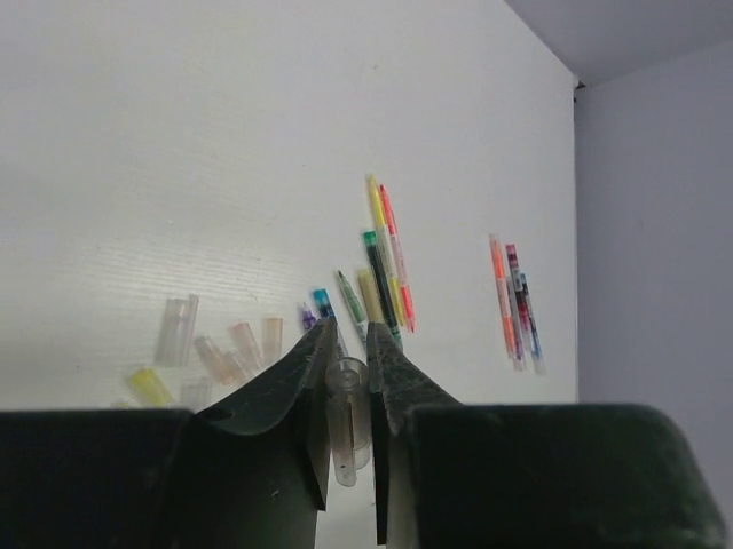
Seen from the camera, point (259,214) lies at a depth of 30.9 centimeters.
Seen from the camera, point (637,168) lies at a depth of 70.7 centimeters.
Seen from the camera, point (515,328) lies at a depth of 54.5 centimeters.
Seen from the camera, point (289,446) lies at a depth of 6.5 centimeters.
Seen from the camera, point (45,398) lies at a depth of 22.0 centimeters.
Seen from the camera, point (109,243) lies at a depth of 24.3 centimeters.
